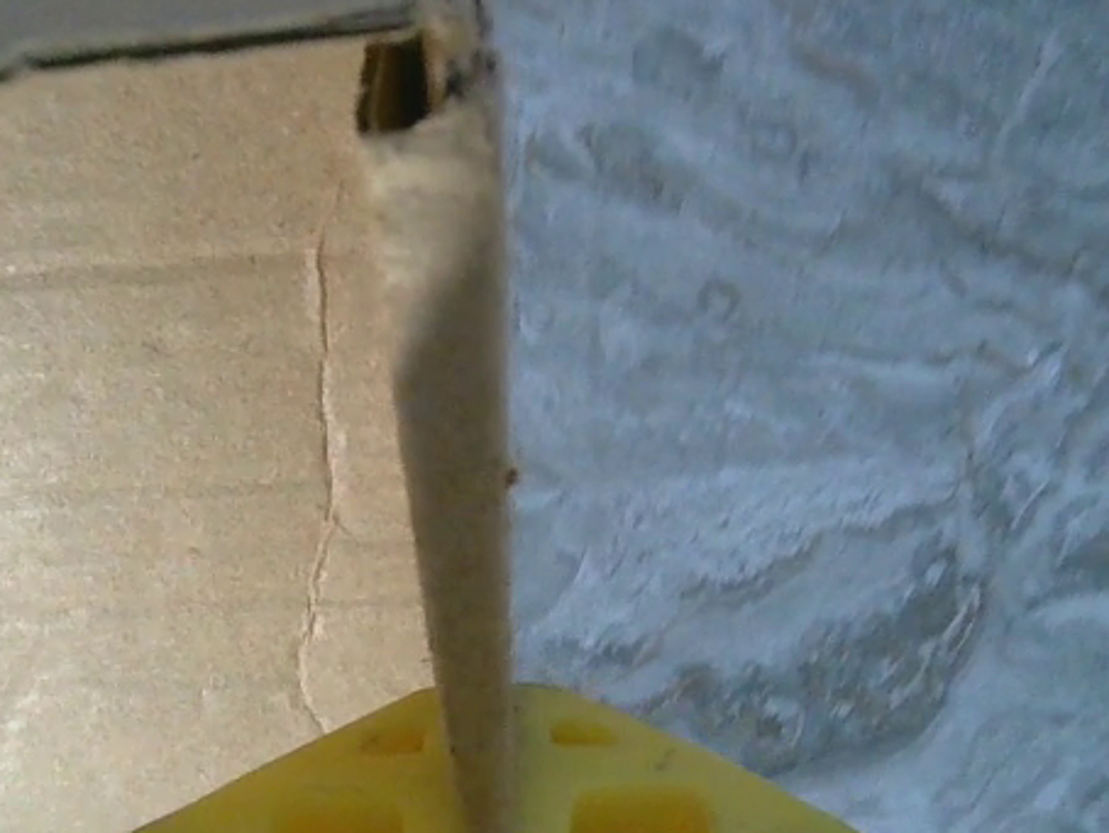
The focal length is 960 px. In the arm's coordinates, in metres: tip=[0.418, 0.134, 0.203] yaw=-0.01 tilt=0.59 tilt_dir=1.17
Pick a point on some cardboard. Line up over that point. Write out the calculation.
Cardboard: at (59, 509)
Going straight down, the gripper lands at: (379, 630)
Offset right in the picture ≈ -0.053 m
Offset up in the picture ≈ 0.022 m
Picture right, in the arm's axes = (cos(yaw), sin(yaw)) = (cos(-0.01), sin(-0.01)) = (1.000, -0.010)
Picture up, in the arm's axes = (-sin(yaw), cos(yaw)) = (0.010, 1.000)
Move = offset right × picture right + offset up × picture up = -0.053 × (1.000, -0.010) + 0.022 × (0.010, 1.000) = (-0.053, 0.023) m
Target = tip + move = (0.418, 0.134) + (-0.053, 0.023) = (0.365, 0.157) m
Length of the move = √((-0.053)² + 0.023²) = 0.058 m
Already lined up (within 0.02 m)? 0.058 ≥ 0.02, so no
